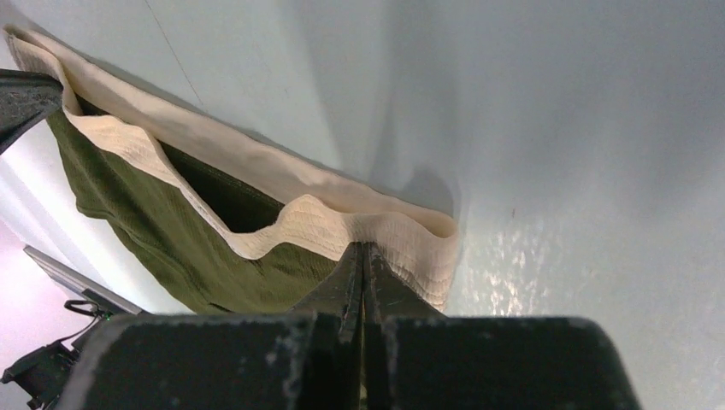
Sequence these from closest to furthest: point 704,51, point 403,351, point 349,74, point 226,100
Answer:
point 403,351
point 704,51
point 349,74
point 226,100

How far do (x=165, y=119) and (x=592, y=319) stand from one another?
192 millimetres

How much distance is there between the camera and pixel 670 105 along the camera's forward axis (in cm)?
7.6

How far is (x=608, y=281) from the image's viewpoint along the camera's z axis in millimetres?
109

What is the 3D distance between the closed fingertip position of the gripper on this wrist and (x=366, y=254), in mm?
23

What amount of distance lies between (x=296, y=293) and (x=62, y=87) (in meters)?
0.166

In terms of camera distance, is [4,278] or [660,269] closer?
[660,269]

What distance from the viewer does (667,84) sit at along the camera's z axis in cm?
7.4

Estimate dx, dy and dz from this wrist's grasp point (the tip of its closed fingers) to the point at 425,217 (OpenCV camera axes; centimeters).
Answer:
(2.1, -1.3, -2.1)

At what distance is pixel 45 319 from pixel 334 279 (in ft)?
3.069

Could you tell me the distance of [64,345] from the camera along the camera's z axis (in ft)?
1.689

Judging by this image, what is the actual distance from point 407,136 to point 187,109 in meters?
0.105

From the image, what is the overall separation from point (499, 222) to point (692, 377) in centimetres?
7.7

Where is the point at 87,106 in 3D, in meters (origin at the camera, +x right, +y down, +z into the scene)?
(-0.149, -0.054, 0.195)

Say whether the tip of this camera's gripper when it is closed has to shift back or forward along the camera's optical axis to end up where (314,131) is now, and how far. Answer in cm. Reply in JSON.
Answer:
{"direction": "back", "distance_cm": 1.8}

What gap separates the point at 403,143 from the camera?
11.5cm

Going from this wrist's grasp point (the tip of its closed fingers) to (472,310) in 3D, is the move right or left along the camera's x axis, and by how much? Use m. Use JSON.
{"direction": "right", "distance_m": 0.044}

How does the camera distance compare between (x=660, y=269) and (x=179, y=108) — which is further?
(x=179, y=108)

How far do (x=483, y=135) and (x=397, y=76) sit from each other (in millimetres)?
29

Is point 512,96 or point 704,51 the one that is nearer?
point 704,51

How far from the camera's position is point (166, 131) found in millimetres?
175

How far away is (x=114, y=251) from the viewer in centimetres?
36.8

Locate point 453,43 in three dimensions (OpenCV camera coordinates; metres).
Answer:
(0.022, -0.040, 0.090)

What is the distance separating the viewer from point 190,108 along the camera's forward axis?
0.525 feet

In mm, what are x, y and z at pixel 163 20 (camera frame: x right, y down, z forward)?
(-75, -69, 136)

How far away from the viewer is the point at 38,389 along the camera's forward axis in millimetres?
441

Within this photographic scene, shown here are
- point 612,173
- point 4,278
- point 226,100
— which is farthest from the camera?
point 4,278
